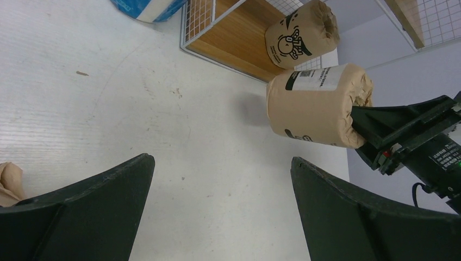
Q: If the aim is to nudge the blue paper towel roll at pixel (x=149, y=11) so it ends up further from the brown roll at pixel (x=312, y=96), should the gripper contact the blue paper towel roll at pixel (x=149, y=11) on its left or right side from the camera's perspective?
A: right
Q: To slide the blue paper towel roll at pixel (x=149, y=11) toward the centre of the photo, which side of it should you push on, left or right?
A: left
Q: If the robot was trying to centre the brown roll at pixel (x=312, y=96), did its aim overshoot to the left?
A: yes
